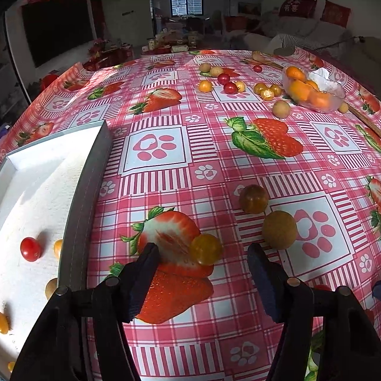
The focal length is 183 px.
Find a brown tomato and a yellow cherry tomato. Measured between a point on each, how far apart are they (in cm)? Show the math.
Brown tomato: at (253, 198), depth: about 12.9 cm
Yellow cherry tomato: at (205, 249), depth: about 11.0 cm
Gap across the image: about 4.7 cm
Depth gap = 12.9 - 11.0 = 1.9 cm
Straight-line distance = sqrt(gap across the image^2 + depth gap^2) = sqrt(4.7^2 + 1.9^2) = 5.1 cm
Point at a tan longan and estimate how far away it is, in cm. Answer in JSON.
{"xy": [279, 230], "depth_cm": 11.0}
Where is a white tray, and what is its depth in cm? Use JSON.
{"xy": [83, 186], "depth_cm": 12.3}
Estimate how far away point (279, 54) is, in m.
0.970
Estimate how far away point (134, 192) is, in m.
0.152
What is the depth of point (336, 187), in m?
0.153
